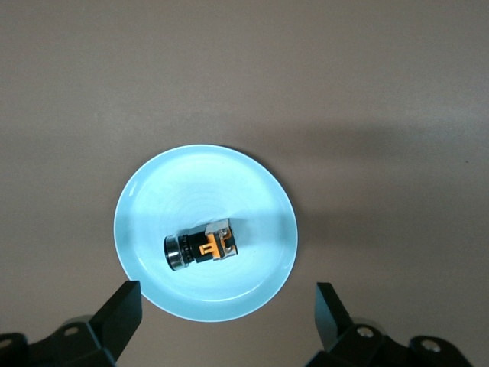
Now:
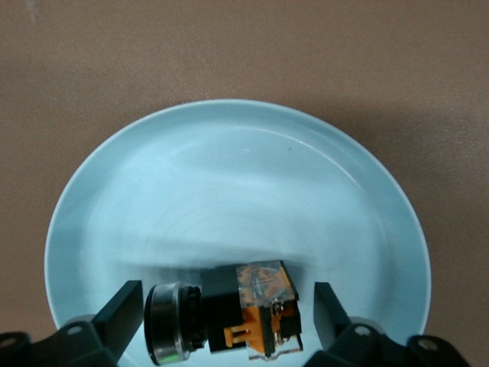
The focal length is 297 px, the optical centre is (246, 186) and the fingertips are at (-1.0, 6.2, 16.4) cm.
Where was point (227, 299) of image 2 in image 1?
[200, 234]
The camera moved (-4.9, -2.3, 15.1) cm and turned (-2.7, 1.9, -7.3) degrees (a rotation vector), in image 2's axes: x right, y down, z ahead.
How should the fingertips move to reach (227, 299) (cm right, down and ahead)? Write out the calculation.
In image 1: (200, 234)
Lens distortion: small
Without the rotation = (200, 234) rotated by (2.7, -1.9, 7.3) degrees = (185, 213)
Shift in y = 213 − 299 = -86 px
Pixels from centre = 213 − 186 = 27 px
Depth = (focal length × move down − pixels from centre × move ahead) / shift = (297 × (-2.3) − 27 × 15.1) / (-86) = (-683.1 − 407.7) / (-86) = -1090.8 / (-86) = 12.7 cm
Right of the camera = (x − centre x) × depth / focal length = (227 − 246) × 12.7 / 297 = -0.8 cm
Down from the camera = (y − centre y) × depth / focal length = (299 − 186) × 12.7 / 297 = 4.8 cm
Offset = (right, down, depth) − fingertips = (-0.8, 4.8, 12.7) − (-1.0, 6.2, 16.4) = (0.2, -1.4, -3.7) cm
Would the fingertips close on that exact spot? maybe
